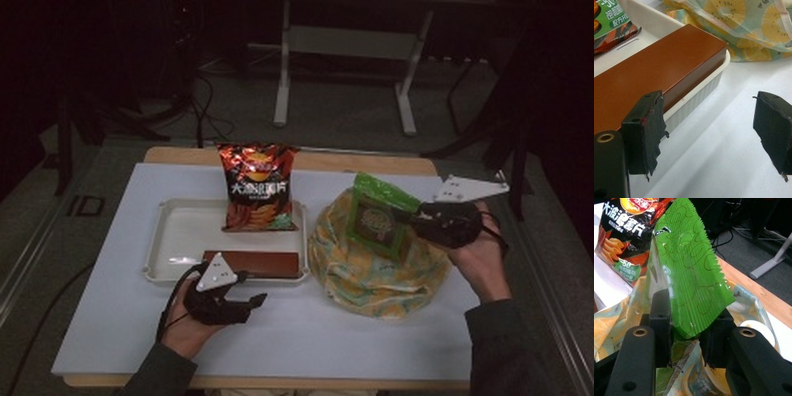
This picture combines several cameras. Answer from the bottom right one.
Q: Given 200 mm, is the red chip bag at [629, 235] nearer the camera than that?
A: No
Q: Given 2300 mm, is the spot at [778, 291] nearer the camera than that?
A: Yes
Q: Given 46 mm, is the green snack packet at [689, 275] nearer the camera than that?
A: No
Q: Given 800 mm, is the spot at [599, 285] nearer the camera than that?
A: Yes
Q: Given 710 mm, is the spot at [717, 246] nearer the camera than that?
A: No
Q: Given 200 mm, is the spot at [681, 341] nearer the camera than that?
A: Yes
